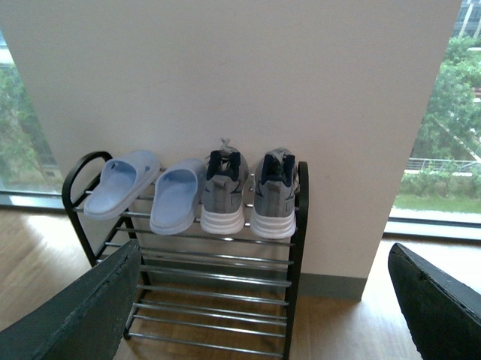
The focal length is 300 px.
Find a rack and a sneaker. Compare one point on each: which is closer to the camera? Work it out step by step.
Rack: pixel (226, 307), depth ~ 99.2 cm
Sneaker: pixel (228, 169), depth ~ 56.7 cm
Compare the depths: 56.7 < 99.2
Answer: sneaker
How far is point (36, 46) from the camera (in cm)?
58.8
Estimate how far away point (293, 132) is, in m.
0.607
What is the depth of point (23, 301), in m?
1.210
